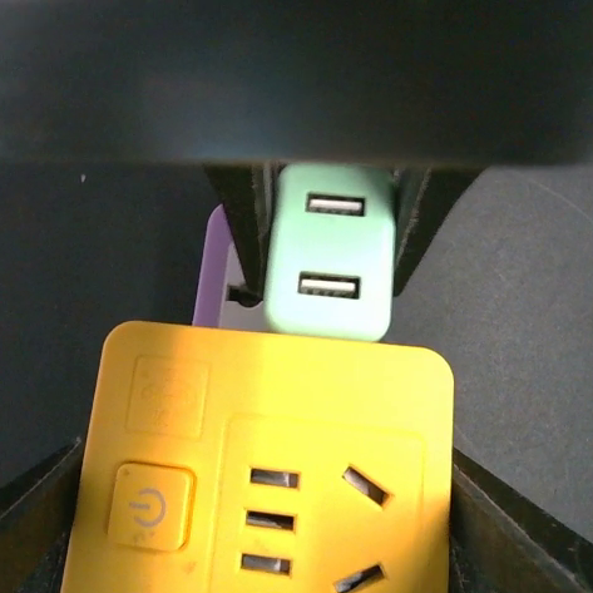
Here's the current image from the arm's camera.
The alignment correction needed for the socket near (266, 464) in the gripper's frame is 0.1 inches right and 0.6 inches up.
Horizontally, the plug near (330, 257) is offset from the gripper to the right.
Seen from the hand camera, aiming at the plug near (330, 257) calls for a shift up.
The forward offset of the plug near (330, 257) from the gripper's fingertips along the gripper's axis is 0.9 inches.
